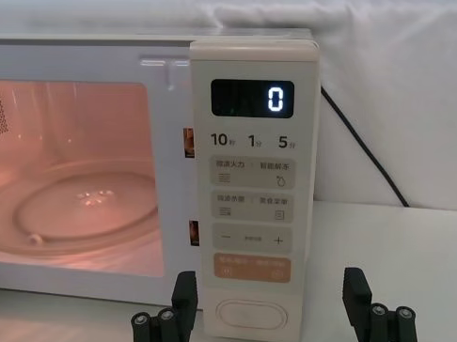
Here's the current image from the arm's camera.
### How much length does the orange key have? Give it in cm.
5.7 cm

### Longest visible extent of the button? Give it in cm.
5.7 cm

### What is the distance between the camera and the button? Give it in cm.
29.2 cm

